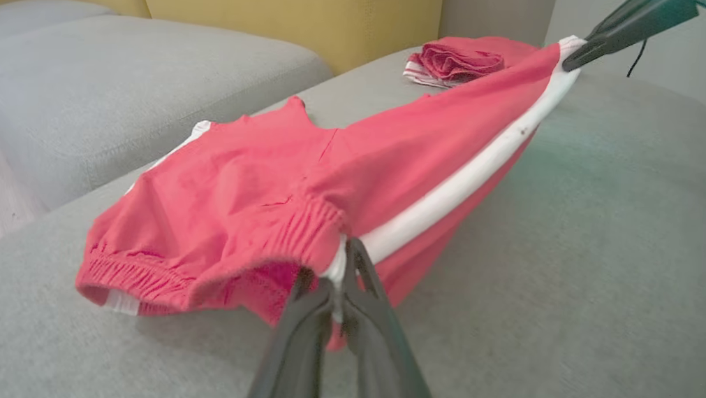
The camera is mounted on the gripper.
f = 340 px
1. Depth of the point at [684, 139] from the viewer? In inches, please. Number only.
14.5
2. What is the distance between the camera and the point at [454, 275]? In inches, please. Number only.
8.5
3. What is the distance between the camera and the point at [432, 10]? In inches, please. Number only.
32.8
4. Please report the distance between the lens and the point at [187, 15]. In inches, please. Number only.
44.1
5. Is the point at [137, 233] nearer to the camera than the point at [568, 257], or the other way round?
point at [137, 233]
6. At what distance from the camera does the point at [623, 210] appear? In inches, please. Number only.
10.8
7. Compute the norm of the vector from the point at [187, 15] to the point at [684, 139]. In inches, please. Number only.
50.8
